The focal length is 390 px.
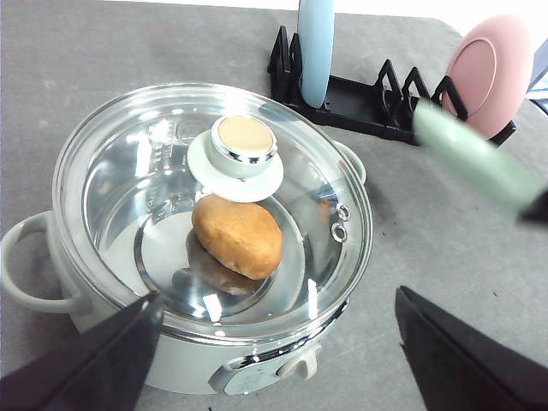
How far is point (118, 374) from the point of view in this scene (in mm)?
96

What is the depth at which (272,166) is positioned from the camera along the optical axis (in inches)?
11.08

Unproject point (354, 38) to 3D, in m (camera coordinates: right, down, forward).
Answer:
(0.150, -0.362, 0.852)

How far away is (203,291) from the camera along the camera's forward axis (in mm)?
364

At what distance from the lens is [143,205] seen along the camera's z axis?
0.371 metres

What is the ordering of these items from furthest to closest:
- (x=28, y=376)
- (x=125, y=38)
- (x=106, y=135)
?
(x=125, y=38)
(x=106, y=135)
(x=28, y=376)

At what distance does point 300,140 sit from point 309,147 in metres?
0.012

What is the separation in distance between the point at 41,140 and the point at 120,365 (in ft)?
1.450

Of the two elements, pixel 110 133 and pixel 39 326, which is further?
pixel 39 326

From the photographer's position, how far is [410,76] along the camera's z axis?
692 millimetres

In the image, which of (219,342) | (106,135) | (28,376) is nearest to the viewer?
(28,376)

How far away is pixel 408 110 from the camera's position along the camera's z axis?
68.2cm

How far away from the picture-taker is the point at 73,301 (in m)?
0.243

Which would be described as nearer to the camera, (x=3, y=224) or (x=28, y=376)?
(x=28, y=376)

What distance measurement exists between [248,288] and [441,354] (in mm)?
295

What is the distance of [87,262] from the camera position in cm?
24.3

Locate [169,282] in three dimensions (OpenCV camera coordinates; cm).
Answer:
(-10.6, 7.2, 35.7)

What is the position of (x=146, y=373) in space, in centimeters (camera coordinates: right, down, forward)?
(-4.0, 4.9, 11.3)

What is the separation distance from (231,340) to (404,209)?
0.401 metres

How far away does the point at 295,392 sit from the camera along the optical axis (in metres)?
0.370

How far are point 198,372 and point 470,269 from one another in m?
0.415

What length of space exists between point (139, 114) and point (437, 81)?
2.331 ft
